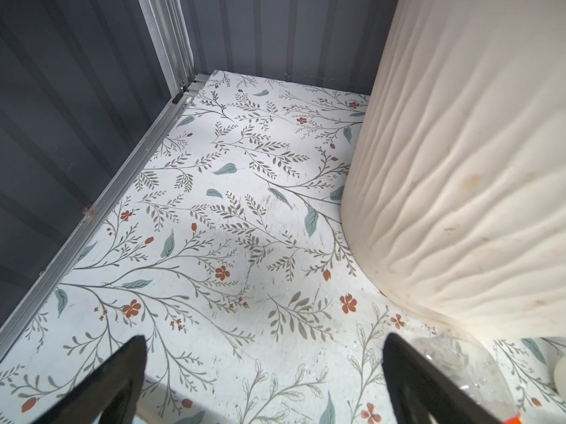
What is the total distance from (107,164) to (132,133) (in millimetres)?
70

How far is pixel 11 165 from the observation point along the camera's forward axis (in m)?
0.23

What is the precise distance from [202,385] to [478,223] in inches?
8.62

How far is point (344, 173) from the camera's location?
12.61 inches

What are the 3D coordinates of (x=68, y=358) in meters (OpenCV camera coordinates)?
(-0.189, 0.121, 0.194)

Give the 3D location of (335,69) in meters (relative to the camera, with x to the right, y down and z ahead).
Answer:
(0.087, -0.228, 0.415)

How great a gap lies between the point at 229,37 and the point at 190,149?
0.718ft

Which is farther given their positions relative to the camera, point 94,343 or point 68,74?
point 68,74

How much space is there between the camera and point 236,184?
0.991ft

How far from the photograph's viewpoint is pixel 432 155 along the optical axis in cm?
13.0

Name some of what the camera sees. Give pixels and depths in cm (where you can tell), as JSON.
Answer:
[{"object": "clear bottle", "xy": [456, 366]}, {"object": "floral mat", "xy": [217, 219], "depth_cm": 27.4}]

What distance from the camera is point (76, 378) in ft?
0.62

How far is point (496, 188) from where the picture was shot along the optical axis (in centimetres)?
11.1

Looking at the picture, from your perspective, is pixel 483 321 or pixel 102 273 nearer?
pixel 483 321

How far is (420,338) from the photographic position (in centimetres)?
22.3

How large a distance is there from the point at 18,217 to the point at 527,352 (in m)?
0.52

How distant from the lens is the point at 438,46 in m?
0.11

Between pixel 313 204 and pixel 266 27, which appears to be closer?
pixel 313 204
